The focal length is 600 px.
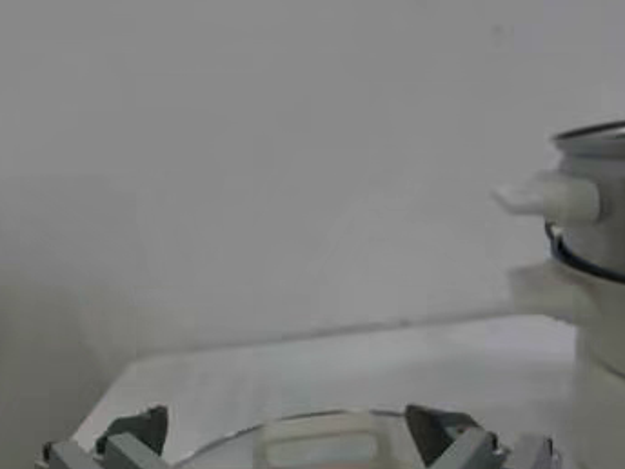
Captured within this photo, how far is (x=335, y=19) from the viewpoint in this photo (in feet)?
2.222

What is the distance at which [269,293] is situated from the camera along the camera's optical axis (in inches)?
28.69

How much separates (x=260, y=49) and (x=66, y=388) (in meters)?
0.489

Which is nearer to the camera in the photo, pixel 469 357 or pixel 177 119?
pixel 469 357

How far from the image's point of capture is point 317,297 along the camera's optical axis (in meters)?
0.729

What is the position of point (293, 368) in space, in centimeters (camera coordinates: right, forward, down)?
(-2.2, 63.4, 14.3)

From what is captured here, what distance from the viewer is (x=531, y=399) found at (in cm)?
51.2

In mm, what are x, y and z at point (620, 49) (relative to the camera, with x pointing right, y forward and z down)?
(327, 683, -196)

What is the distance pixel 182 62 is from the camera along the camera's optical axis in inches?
26.94

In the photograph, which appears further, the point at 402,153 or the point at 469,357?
the point at 402,153

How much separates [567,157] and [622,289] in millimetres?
86

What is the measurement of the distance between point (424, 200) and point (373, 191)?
6.0cm

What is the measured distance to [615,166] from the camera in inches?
12.34

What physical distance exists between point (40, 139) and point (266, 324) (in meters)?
0.353

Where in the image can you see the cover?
(324, 442)

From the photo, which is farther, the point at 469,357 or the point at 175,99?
the point at 175,99

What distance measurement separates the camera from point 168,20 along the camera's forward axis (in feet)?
2.221

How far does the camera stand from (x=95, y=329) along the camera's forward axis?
2.411 ft
